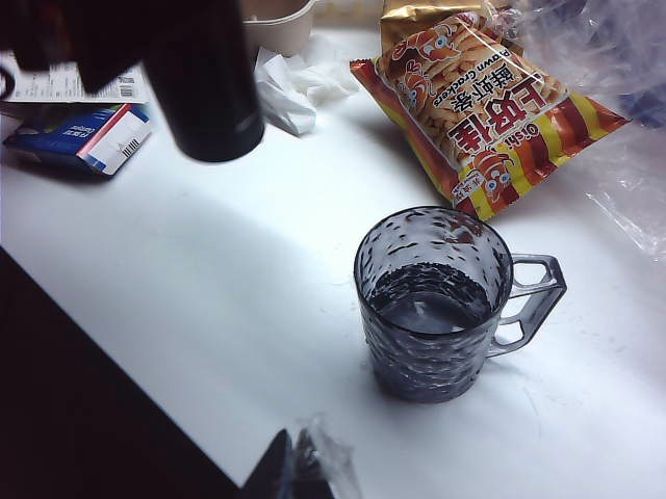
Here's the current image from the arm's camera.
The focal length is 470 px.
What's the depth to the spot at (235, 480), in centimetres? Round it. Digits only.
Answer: 27
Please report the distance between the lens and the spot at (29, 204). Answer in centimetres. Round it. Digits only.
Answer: 43
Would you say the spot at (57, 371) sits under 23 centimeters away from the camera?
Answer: No
